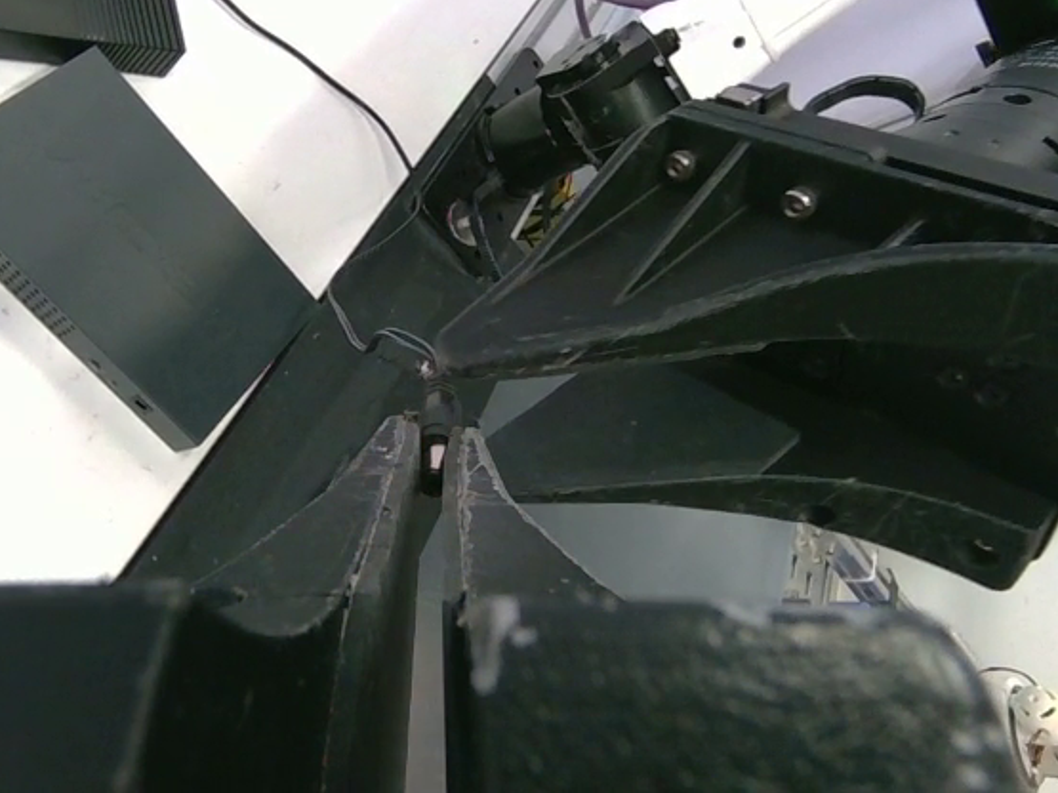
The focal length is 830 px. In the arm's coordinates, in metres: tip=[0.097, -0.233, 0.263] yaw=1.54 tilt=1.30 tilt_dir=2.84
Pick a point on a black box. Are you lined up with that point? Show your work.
Black box: at (65, 187)
Going straight down, the gripper lands at: (2, 523)
Error right in the image ≈ -0.006 m (measured in the arm's xy plane; from this camera angle, the point appears right of the landing spot)
Error up in the image ≈ 0.137 m
Image right, in the arm's axes = (cos(yaw), sin(yaw)) = (cos(1.54), sin(1.54)) = (0.031, 1.000)
Image up, in the arm's axes = (-sin(yaw), cos(yaw)) = (-1.000, 0.031)
Move = error right · image right + error up · image up = -0.006 · (0.031, 1.000) + 0.137 · (-1.000, 0.031) = (-0.137, -0.002) m
New position = tip + move = (0.097, -0.233) + (-0.137, -0.002) = (-0.040, -0.235) m
Length of the move = √((-0.137)² + (-0.002)²) = 0.137 m
Lined up (within 0.02 m)? 0.137 ≥ 0.02, so no
